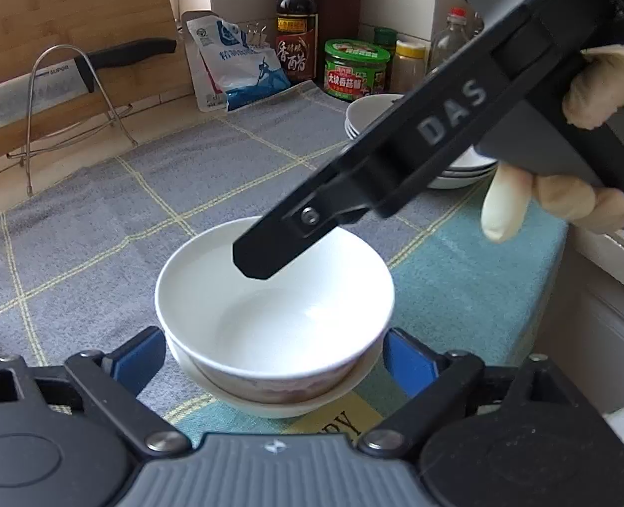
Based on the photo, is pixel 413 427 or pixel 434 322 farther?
pixel 434 322

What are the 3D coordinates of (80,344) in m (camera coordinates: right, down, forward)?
(-0.148, 0.061, 0.203)

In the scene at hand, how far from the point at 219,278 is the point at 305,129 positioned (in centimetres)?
30.5

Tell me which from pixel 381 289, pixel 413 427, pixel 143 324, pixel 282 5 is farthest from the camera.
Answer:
pixel 282 5

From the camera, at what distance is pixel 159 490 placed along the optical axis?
1.71 inches

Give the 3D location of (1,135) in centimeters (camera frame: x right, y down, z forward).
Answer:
(-32.6, -12.5, 27.7)

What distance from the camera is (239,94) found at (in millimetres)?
470

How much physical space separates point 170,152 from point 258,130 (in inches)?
4.40

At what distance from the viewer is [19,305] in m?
0.22

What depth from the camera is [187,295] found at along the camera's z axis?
16.6 centimetres

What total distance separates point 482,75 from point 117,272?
262 mm

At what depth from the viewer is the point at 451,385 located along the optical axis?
0.08 m

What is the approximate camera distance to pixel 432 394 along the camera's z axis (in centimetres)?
8.0

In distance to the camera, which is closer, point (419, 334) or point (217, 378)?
point (217, 378)

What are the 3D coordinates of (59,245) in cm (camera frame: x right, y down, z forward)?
(-21.6, -0.6, 26.6)

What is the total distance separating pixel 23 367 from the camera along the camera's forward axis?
2.94 inches

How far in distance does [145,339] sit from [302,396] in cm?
6.1

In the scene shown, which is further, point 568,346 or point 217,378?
point 568,346

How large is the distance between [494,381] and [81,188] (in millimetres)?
385

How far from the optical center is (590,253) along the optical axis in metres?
0.39

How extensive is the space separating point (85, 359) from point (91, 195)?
0.29 m

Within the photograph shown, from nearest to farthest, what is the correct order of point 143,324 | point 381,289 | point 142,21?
1. point 381,289
2. point 143,324
3. point 142,21

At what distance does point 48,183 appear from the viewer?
0.34 metres
